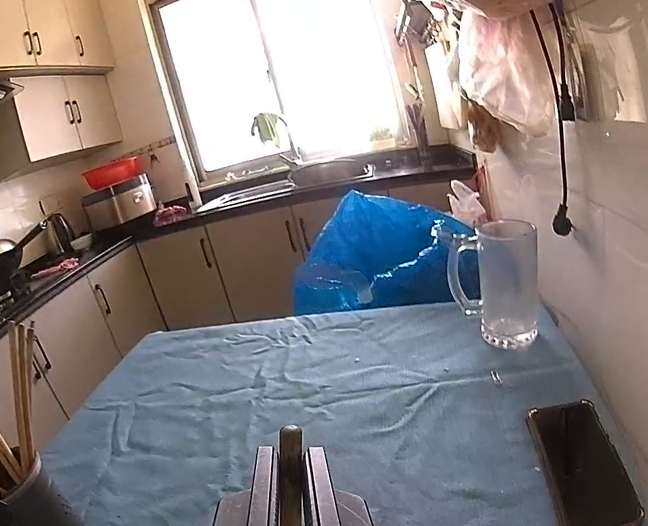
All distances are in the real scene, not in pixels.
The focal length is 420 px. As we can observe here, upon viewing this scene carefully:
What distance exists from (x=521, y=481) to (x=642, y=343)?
298 millimetres

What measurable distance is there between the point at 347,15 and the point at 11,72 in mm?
1554

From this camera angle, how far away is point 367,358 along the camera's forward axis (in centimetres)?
53.6

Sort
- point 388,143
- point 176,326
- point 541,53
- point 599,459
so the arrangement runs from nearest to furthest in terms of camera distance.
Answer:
point 599,459 → point 541,53 → point 176,326 → point 388,143

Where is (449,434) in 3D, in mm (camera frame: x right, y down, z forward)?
(128, 164, 376)

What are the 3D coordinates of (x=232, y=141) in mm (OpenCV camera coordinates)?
(-478, -679, 2184)

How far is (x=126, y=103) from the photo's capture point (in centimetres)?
203.4

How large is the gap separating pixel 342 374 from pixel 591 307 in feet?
1.468

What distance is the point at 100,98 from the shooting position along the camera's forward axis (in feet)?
6.312

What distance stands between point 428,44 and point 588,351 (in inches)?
55.02

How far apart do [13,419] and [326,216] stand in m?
1.279

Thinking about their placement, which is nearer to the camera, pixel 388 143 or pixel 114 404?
pixel 114 404

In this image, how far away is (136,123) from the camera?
6.796 feet

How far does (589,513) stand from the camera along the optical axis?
9.39 inches

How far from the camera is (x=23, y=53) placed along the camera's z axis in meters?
1.275

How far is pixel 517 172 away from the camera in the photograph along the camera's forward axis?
0.940 meters

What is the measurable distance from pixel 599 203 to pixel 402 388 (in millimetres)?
419

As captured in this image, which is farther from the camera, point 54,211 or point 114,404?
point 54,211

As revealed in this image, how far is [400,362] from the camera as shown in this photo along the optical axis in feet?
1.686

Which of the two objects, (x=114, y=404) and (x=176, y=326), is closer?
(x=114, y=404)

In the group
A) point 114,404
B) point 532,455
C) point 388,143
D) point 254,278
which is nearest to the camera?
point 532,455

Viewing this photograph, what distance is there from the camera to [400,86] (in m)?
1.866

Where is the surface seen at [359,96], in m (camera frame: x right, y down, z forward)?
(0.191, -0.849, 1.995)
